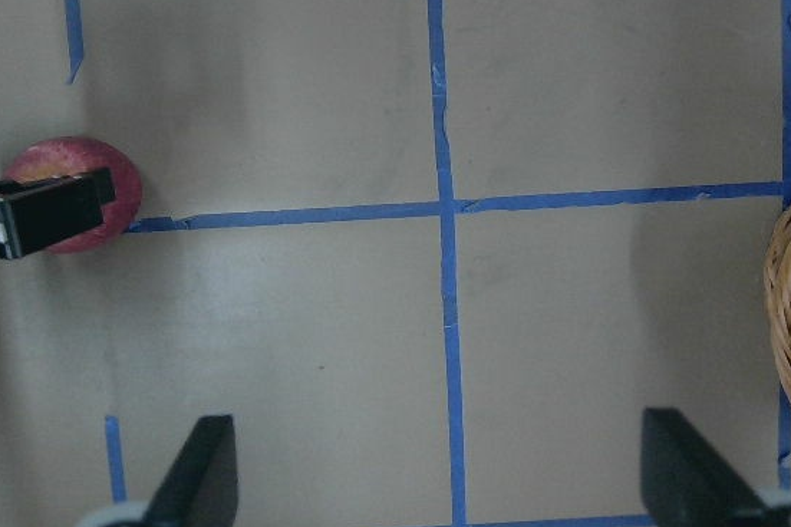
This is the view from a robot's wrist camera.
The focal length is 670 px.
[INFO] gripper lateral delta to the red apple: Left 0.211 meters
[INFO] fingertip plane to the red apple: 0.255 meters
